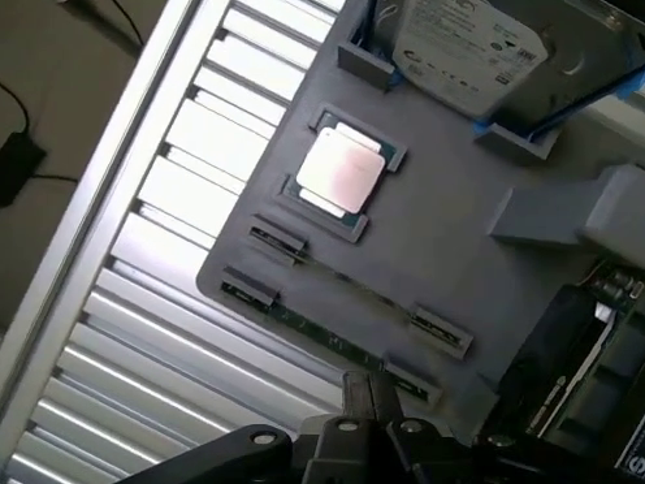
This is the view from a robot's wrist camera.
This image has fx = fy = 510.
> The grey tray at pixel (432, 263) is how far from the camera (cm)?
30.9 centimeters
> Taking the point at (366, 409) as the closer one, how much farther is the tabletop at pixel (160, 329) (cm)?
19.6 centimeters
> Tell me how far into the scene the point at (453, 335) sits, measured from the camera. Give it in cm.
29.2 centimeters
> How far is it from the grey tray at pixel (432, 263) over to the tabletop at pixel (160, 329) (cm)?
17.5 centimeters
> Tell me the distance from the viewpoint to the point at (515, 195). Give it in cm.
30.0 centimeters
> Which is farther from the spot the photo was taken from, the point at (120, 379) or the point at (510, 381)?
the point at (120, 379)
